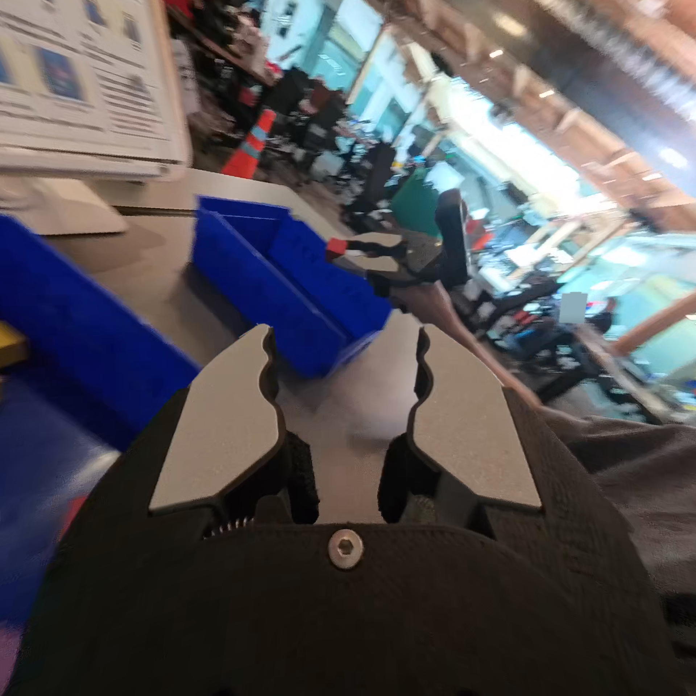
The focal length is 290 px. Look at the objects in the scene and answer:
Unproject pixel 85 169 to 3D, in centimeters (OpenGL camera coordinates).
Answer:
(-25.3, 17.3, -28.2)

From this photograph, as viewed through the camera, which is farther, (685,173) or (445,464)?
(685,173)

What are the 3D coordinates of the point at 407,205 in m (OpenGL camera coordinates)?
(0.400, 0.954, -1.958)

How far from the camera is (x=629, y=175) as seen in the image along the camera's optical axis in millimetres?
4647

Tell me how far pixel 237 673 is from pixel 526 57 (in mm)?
5021

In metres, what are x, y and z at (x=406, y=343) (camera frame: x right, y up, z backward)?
(0.141, 0.012, -0.701)

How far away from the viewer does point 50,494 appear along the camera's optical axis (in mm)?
203

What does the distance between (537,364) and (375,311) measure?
4668mm

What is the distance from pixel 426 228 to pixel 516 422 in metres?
2.11

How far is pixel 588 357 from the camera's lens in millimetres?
2335

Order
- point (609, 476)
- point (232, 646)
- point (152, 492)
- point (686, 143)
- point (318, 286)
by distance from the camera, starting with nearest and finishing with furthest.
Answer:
point (232, 646)
point (152, 492)
point (609, 476)
point (318, 286)
point (686, 143)

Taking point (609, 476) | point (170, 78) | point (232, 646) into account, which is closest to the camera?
point (232, 646)

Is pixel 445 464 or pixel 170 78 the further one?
pixel 170 78

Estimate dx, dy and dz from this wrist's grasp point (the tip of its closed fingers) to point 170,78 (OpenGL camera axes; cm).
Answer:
(-22.6, 33.4, -22.9)

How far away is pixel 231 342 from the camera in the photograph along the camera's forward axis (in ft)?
1.28

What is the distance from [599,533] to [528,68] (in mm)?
4980

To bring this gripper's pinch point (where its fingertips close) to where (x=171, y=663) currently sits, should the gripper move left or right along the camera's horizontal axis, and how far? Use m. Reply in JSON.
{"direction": "left", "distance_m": 0.022}

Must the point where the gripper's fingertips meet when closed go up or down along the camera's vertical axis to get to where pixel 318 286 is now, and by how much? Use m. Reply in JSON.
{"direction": "up", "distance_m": 0.112}

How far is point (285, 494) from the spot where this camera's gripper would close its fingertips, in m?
0.21

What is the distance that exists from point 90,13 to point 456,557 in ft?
1.66

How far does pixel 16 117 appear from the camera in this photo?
24.6cm

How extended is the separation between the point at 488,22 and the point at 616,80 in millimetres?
1509

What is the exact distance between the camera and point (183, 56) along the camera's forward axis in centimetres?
204.1

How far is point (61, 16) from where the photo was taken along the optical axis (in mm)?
263

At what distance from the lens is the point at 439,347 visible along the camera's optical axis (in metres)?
0.11

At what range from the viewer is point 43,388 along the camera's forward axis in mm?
241
